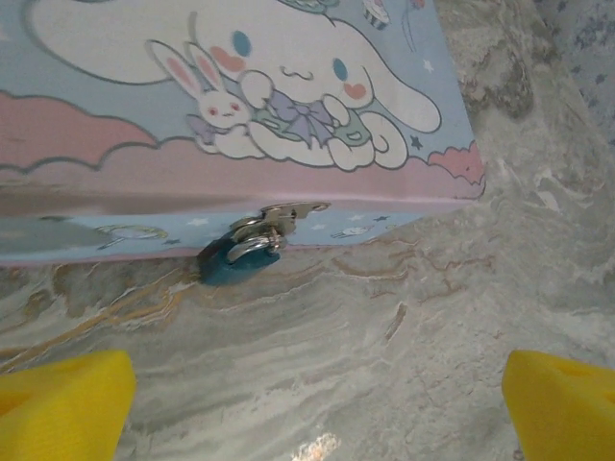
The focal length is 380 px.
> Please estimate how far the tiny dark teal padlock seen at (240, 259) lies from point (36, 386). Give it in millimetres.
72 millimetres
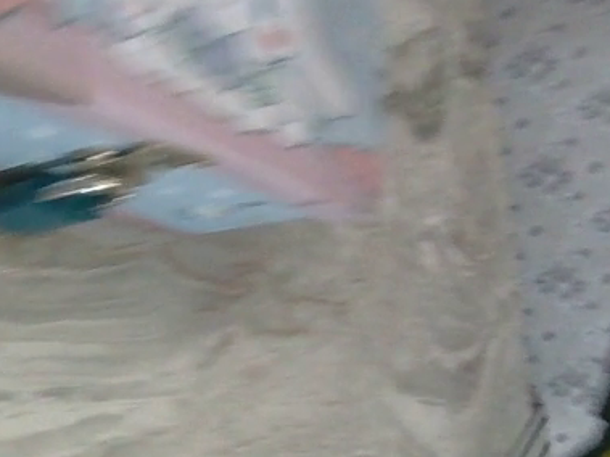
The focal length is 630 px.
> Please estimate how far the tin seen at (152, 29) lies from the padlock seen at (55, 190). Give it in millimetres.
51 millimetres
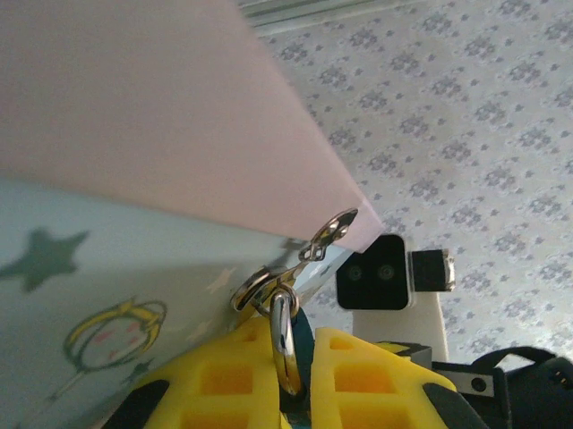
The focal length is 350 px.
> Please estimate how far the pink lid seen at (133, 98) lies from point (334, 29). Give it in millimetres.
707 millimetres
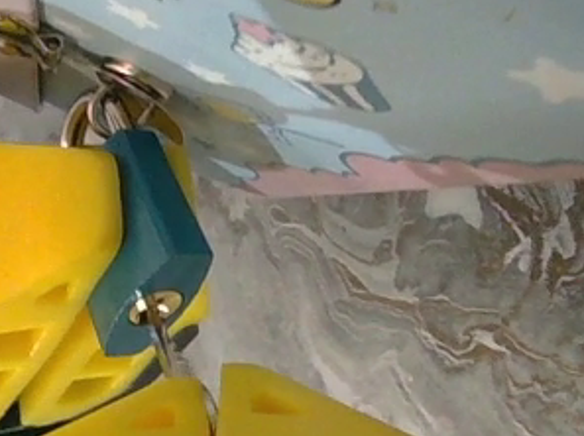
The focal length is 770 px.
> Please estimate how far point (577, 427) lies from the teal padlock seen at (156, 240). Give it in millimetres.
104 millimetres
